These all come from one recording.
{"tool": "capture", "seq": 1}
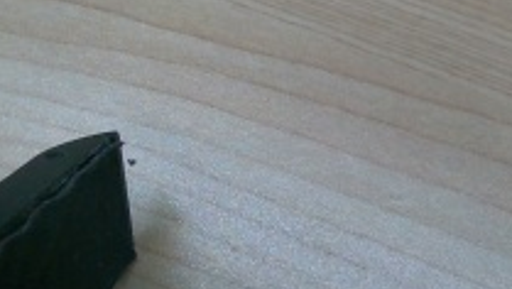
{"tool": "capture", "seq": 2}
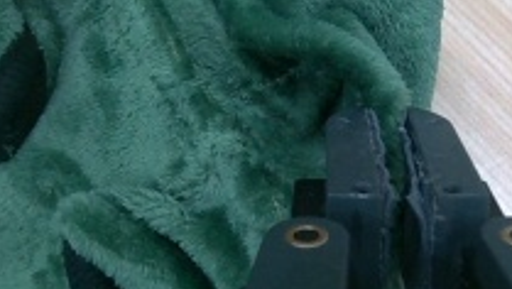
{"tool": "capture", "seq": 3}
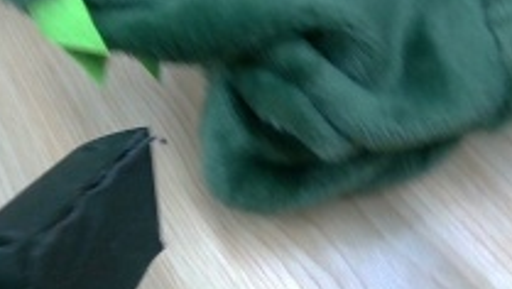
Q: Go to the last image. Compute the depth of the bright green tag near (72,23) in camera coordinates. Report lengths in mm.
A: Its depth is about 121 mm.
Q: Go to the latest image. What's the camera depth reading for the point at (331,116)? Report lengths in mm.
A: 119 mm or so.
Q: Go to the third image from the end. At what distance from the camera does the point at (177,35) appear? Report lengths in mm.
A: Approximately 118 mm.
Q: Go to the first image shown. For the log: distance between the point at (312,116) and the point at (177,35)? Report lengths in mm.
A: Estimated: 36 mm.
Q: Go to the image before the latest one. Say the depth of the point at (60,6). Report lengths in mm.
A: Around 161 mm.
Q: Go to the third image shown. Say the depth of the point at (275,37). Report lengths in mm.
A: It's 118 mm away.
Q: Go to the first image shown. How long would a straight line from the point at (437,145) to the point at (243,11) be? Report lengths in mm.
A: About 52 mm apart.
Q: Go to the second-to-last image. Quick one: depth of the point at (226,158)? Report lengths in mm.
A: The camera is 116 mm from the point at (226,158).
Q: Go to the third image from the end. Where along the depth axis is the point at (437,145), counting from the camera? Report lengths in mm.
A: About 99 mm from the camera.
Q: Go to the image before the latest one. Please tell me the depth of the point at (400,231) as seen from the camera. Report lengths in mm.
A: Somewhere near 87 mm.
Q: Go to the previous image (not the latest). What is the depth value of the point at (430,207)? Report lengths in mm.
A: The depth is 76 mm.
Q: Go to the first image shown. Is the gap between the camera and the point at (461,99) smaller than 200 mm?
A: Yep
